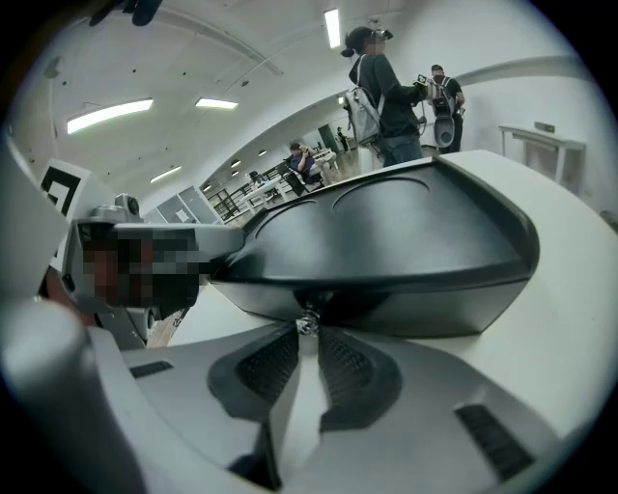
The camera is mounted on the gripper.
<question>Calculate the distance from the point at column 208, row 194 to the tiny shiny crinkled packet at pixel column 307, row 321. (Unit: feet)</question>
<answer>21.0 feet</answer>
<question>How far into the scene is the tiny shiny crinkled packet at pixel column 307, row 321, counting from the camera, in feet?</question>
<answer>0.3 feet</answer>
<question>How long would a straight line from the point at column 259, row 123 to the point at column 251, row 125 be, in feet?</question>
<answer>0.8 feet</answer>
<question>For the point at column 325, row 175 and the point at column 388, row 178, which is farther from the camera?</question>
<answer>the point at column 325, row 175</answer>
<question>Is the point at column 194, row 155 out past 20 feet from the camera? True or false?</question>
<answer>false</answer>
